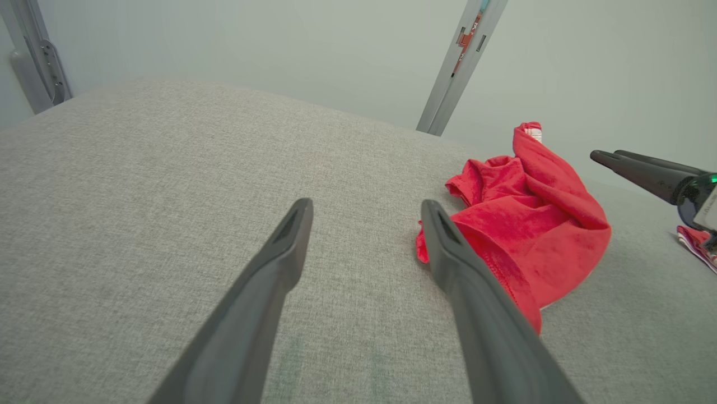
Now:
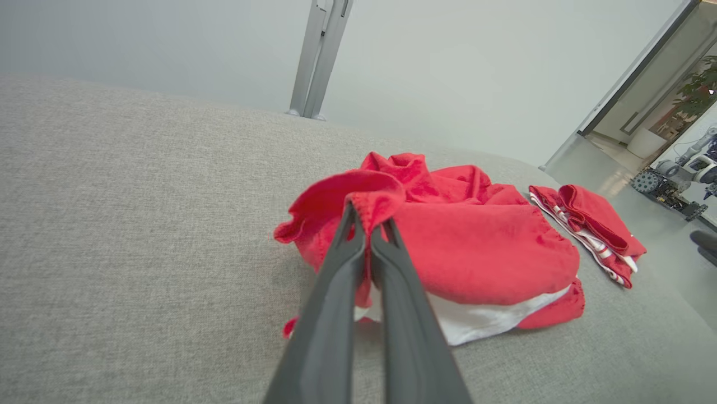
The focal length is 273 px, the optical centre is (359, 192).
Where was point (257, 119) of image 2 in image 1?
[411, 134]
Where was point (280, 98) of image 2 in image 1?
[409, 120]
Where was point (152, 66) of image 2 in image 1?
[316, 90]
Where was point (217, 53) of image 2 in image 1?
[366, 80]
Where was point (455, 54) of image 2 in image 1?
[594, 85]
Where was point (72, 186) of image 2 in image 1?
[312, 165]
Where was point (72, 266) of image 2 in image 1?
[323, 212]
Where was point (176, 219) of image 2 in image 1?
[375, 196]
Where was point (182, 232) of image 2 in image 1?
[380, 205]
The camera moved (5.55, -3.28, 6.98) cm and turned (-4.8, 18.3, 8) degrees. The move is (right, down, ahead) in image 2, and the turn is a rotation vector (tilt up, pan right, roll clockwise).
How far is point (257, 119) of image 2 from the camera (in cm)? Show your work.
Match in image 1: (411, 134)
Lens distortion: small
Corrected for the turn = (411, 134) rotated by (4.8, -18.3, -8) degrees = (313, 109)
Disparity in x = 313 − 257 = 56 px
Pixels from centre = 313 − 359 = -46 px
Depth = (focal length × move right − pixels from centre × move ahead) ÷ disparity = (273 × 5.55 − (-46) × 6.98) ÷ 56 = (1515.15 − (-321.08)) ÷ 56 = 1836.23 ÷ 56 = 32.8 cm
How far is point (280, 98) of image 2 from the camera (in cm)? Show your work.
Match in image 1: (409, 120)
Lens distortion: small
Corrected for the turn = (409, 120) rotated by (4.8, -18.3, -8) degrees = (309, 95)
Disparity in x = 309 − 280 = 29 px
Pixels from centre = 309 − 359 = -50 px
Depth = (focal length × move right − pixels from centre × move ahead) ÷ disparity = (273 × 5.55 − (-50) × 6.98) ÷ 29 = (1515.15 − (-349)) ÷ 29 = 1864.15 ÷ 29 = 64.3 cm
